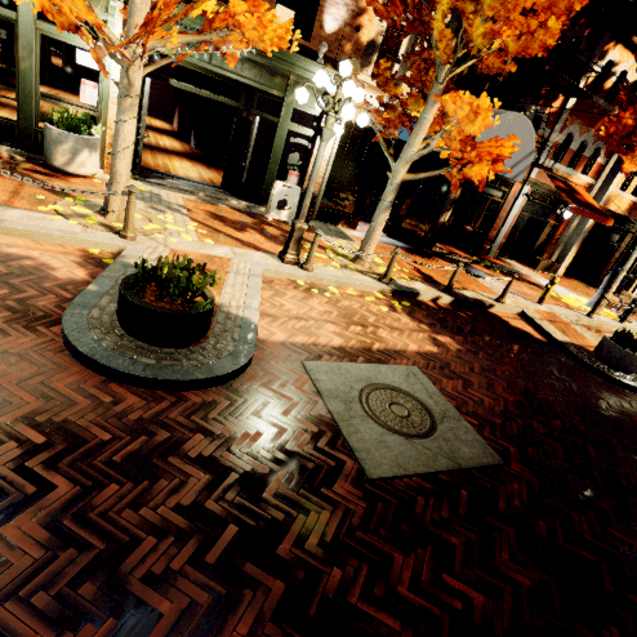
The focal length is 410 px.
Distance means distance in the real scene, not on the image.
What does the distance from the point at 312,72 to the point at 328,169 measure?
8.22ft

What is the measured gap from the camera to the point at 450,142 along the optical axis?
8.12 m

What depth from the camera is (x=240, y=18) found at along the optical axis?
20.6ft

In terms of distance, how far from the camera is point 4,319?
453 centimetres

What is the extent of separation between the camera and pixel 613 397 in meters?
8.14

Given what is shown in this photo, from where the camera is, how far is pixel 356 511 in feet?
11.9

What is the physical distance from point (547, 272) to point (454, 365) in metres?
14.8

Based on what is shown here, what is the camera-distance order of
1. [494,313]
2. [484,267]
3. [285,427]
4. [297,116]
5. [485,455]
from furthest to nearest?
[297,116] → [484,267] → [494,313] → [485,455] → [285,427]

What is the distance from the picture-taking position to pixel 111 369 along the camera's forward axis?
414cm

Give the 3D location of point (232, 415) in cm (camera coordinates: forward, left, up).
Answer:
(427, 89, -102)

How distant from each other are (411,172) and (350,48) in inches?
169

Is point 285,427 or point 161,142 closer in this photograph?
point 285,427

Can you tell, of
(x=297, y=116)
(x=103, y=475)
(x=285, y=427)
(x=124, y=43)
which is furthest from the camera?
(x=297, y=116)

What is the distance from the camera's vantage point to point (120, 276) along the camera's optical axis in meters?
5.87

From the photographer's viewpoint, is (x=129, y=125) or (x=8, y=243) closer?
(x=8, y=243)

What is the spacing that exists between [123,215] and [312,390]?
513 cm

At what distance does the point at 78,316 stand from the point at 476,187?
1553 centimetres

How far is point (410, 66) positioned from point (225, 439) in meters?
8.09

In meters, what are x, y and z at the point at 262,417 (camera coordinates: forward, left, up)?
(4.39, 0.59, -1.07)

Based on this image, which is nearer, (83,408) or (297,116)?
(83,408)

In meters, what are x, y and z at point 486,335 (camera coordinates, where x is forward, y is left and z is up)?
(9.03, -3.73, -0.41)

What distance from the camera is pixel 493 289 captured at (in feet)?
41.3

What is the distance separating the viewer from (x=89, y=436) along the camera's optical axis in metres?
3.50
